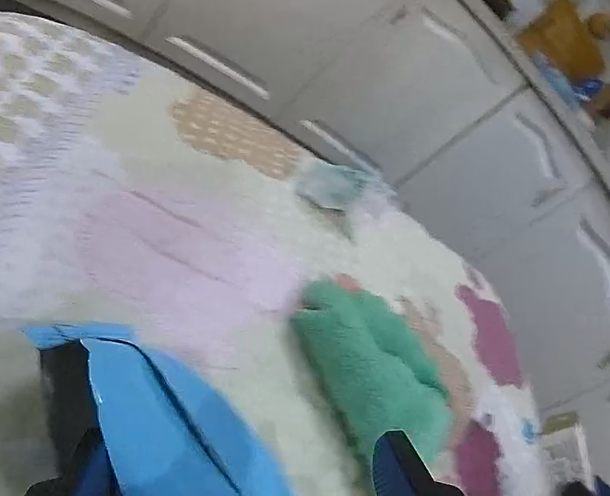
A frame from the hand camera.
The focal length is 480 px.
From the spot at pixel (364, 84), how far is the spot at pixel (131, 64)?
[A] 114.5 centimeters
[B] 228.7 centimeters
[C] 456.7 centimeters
A
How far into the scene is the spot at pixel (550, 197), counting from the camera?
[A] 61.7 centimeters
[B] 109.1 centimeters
B
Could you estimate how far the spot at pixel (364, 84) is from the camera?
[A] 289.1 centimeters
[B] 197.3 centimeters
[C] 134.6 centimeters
C
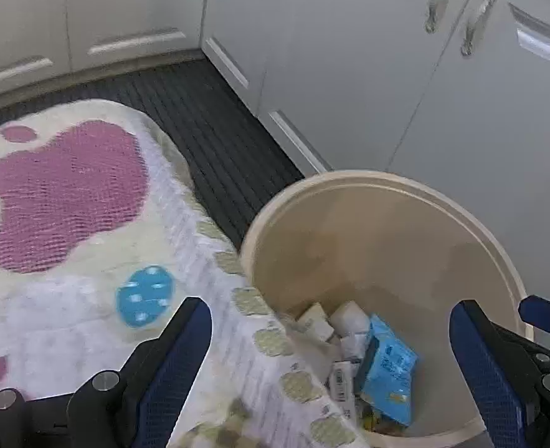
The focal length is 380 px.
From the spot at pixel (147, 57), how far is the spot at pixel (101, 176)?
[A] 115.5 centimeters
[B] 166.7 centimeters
A
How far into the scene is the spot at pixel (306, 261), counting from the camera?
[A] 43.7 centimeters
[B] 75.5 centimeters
A
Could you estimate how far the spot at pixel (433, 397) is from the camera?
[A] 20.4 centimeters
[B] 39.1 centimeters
B
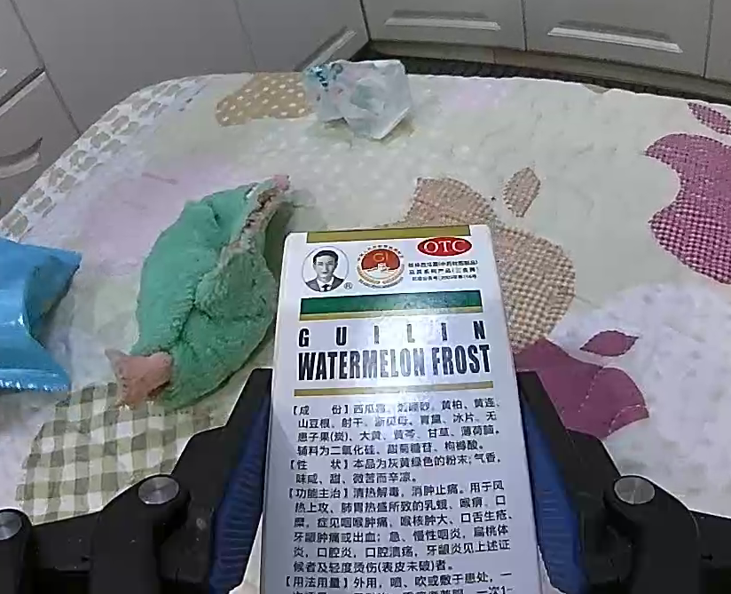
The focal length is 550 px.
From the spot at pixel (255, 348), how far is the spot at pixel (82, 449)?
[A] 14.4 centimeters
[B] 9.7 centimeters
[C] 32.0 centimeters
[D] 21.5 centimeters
B
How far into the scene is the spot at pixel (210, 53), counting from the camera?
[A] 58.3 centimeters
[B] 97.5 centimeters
B
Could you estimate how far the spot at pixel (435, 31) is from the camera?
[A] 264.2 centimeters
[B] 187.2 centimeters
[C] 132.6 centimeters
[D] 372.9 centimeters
C
